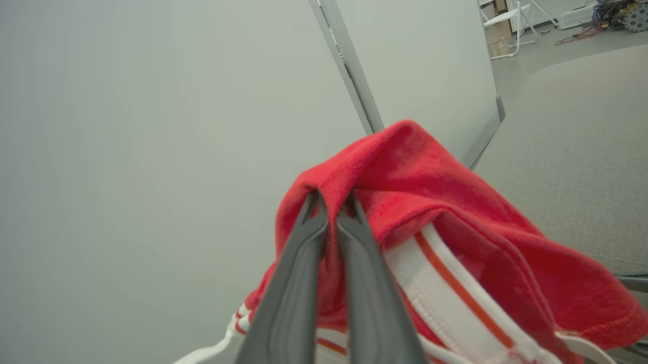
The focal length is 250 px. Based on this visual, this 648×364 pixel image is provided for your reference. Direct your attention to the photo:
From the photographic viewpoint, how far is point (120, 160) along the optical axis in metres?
0.38

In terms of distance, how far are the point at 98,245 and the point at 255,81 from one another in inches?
15.75

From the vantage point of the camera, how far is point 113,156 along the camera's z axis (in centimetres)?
37.4

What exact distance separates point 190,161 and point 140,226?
136 millimetres

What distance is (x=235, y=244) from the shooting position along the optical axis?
0.51 metres

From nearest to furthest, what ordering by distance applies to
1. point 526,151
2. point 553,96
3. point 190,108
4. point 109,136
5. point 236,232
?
point 109,136 < point 190,108 < point 236,232 < point 526,151 < point 553,96

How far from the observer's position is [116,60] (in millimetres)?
368

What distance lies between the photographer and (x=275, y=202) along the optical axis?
563 millimetres

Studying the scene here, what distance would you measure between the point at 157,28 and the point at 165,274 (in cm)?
42.6

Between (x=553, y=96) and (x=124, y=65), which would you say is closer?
(x=124, y=65)

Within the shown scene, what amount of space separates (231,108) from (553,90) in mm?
1036

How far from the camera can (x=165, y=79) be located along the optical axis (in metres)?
0.41

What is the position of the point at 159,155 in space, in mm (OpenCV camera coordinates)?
(-281, -31, 415)

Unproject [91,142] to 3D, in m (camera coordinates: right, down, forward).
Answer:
(-0.350, -0.048, 0.356)

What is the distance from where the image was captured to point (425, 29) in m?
0.90

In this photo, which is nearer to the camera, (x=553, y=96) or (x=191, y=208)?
(x=191, y=208)

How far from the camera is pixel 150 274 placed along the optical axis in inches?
16.32

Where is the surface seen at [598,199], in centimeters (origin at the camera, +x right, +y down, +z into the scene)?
(48.9, 4.7, 41.3)

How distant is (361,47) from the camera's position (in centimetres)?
70.8

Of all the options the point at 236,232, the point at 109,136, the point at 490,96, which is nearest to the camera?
the point at 109,136

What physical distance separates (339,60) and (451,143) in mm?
654

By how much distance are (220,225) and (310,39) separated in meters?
0.48

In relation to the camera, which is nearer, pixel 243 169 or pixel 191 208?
pixel 191 208
